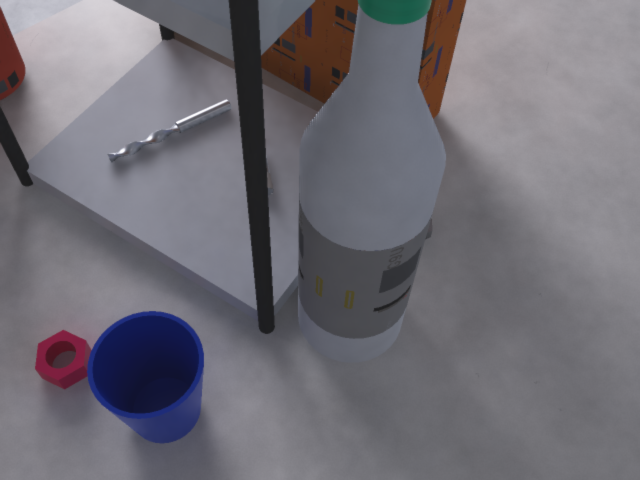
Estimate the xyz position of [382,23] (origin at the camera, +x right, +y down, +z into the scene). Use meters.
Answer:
(0.025, -0.086, 0.296)

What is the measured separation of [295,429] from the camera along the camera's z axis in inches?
19.50

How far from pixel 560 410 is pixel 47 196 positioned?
0.418 m

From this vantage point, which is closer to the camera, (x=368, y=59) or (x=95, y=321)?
(x=368, y=59)

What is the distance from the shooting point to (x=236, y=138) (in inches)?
23.84

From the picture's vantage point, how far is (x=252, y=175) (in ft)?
1.230

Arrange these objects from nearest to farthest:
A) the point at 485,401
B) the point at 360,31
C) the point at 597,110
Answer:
the point at 360,31 < the point at 485,401 < the point at 597,110

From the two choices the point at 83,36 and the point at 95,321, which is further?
the point at 83,36

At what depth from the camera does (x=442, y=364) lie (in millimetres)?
523

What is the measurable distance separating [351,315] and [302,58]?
0.857 ft

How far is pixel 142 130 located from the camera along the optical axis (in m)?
0.607

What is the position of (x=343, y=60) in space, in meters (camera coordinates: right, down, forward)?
(0.019, -0.144, 0.594)

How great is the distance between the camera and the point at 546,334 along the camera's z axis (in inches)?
21.19

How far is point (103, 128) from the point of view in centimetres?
60.7

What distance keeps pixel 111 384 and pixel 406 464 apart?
0.196 meters

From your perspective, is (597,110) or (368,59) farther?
(597,110)

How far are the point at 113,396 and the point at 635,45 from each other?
565 millimetres

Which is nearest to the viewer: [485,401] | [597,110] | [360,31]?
[360,31]

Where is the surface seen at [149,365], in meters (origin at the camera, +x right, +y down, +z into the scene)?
(-0.113, 0.083, 0.491)

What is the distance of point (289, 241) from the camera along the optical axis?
554 millimetres

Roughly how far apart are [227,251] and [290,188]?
0.074m

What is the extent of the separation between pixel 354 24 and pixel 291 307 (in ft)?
0.711

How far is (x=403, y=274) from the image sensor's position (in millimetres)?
433
